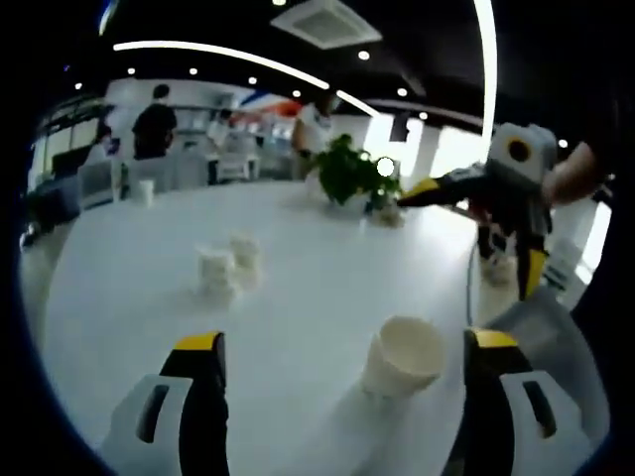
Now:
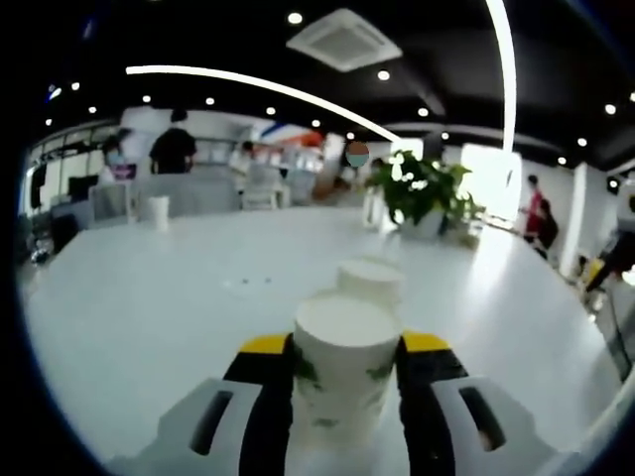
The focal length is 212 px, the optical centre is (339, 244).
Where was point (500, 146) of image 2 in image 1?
[479, 132]
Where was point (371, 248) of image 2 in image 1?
[295, 221]
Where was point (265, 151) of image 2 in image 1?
[243, 119]
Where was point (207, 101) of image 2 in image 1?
[191, 71]
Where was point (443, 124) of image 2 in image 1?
[422, 104]
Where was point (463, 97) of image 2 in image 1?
[445, 82]
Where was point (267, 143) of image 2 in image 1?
[246, 111]
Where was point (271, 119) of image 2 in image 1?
[252, 88]
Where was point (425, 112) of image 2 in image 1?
[404, 92]
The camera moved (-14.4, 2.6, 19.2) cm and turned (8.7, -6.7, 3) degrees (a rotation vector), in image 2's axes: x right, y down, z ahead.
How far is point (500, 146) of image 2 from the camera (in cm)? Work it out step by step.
Match in image 1: (479, 132)
Lens distortion: too large to triangulate
Depth ≈ 342.5 cm
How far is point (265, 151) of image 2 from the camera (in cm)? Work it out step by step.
Match in image 1: (243, 119)
Lens distortion: too large to triangulate
Depth ≈ 418.1 cm
